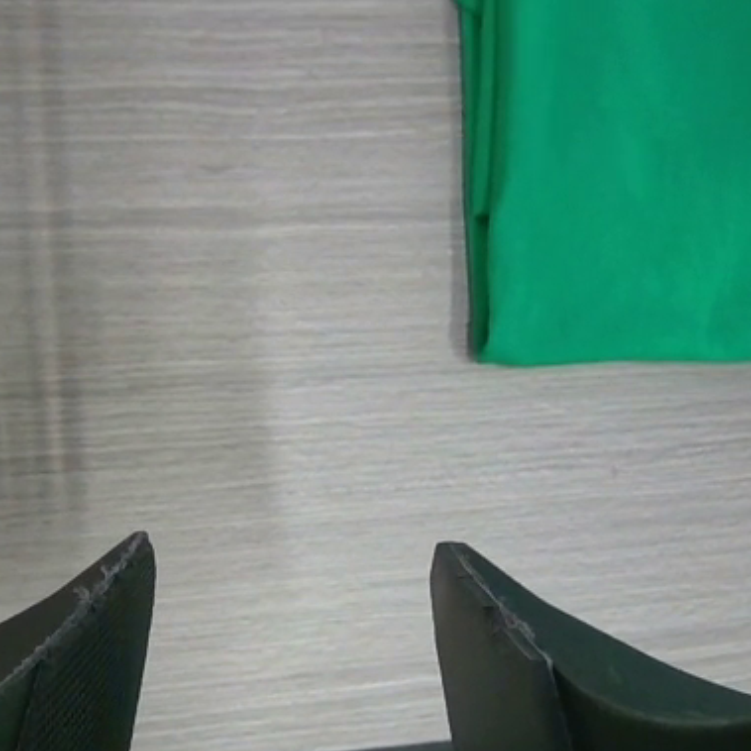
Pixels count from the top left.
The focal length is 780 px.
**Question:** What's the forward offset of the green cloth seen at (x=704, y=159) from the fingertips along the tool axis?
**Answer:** 23 cm ahead.

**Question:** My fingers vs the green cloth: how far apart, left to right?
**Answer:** 17 cm to the right or so.

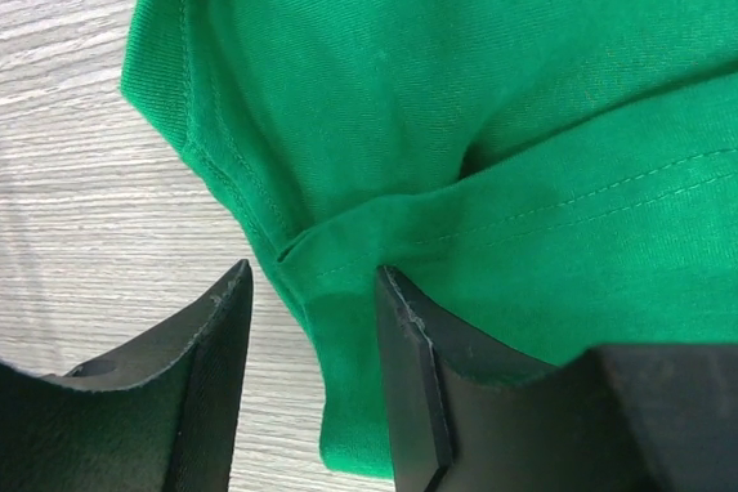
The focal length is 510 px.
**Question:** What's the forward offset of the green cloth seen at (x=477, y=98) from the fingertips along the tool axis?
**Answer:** 1 cm ahead.

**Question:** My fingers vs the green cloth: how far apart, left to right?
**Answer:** 4 cm to the right or so.

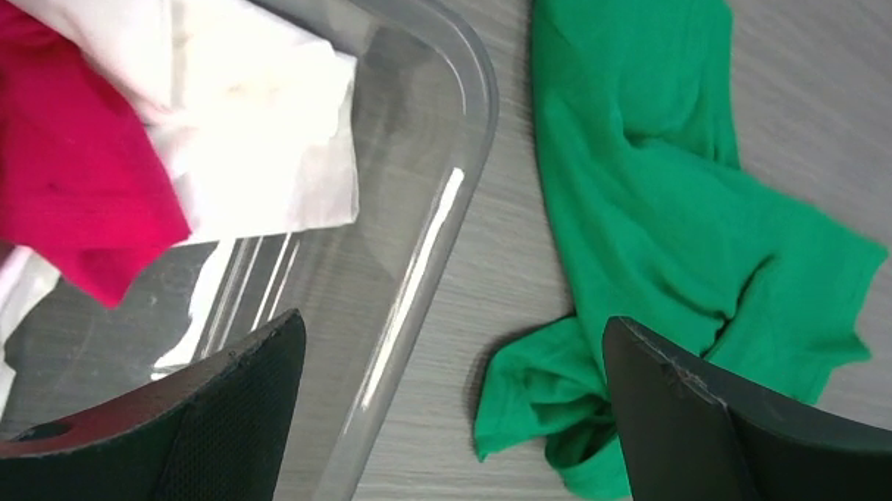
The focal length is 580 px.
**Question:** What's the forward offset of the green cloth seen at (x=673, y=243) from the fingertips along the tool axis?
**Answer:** 16 cm ahead.

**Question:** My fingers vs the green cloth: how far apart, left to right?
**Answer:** 14 cm to the right or so.

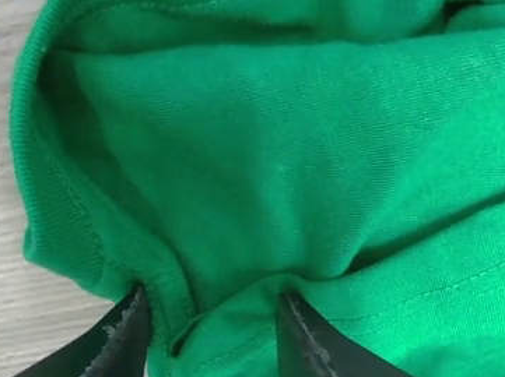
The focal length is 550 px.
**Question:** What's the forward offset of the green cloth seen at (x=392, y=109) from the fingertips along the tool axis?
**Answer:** 1 cm ahead.

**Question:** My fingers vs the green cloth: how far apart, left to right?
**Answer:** 4 cm to the right or so.

